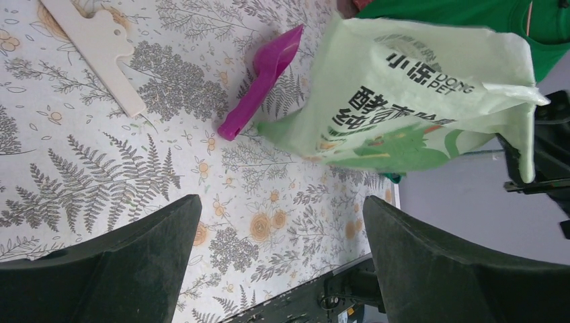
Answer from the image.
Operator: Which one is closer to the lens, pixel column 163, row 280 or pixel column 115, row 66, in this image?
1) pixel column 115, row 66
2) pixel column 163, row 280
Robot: 2
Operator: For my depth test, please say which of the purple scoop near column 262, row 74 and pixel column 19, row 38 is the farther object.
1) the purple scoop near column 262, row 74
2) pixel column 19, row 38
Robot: 1
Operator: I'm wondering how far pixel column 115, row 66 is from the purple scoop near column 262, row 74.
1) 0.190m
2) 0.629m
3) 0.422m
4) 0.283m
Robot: 1
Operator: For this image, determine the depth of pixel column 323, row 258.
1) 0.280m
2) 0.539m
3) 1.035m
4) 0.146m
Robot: 2
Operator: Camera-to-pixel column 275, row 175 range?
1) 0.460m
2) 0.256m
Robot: 1
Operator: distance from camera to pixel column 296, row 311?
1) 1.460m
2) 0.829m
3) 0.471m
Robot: 3
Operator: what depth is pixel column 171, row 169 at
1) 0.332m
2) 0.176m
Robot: 1
